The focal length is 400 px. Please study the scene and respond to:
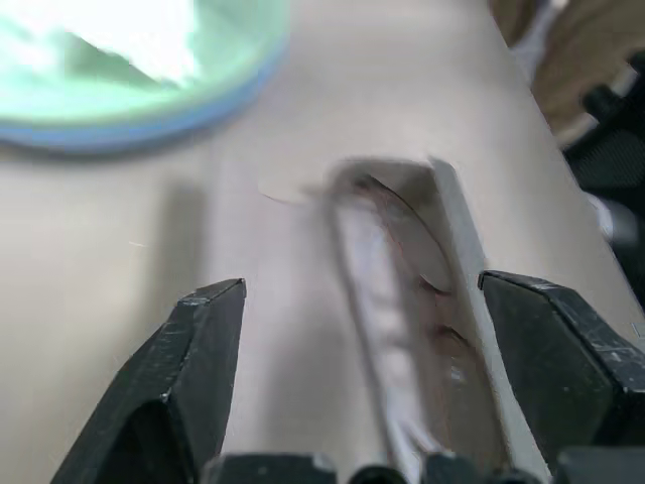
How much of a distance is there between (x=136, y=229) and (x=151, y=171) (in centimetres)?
3.0

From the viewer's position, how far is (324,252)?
0.165m

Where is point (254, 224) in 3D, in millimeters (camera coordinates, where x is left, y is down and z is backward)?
(29, -8, -169)

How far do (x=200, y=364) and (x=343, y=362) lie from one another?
81 mm

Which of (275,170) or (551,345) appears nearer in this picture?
(551,345)

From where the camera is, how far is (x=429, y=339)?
0.455ft

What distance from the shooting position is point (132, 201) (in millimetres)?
167

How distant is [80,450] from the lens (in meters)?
0.055

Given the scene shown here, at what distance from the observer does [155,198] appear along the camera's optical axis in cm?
16.9

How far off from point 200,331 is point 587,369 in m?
0.067

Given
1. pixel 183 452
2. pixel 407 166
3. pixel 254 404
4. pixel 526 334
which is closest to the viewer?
pixel 183 452

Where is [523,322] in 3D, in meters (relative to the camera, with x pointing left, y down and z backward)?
(-0.044, 0.017, -0.086)

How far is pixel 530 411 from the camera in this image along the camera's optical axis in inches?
3.20

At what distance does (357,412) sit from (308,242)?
2.71 inches

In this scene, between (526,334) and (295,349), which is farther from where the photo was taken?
(295,349)

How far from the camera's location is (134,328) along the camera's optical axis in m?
0.142

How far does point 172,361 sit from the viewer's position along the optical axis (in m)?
0.064

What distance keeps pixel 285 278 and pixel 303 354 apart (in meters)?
0.031

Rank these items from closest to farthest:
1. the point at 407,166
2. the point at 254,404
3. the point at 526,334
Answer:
the point at 526,334
the point at 254,404
the point at 407,166

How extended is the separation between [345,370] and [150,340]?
0.086 metres

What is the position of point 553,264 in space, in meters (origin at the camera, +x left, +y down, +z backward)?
(-0.107, 0.010, -0.182)

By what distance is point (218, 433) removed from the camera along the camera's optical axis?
77mm

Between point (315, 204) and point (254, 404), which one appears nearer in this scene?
point (254, 404)
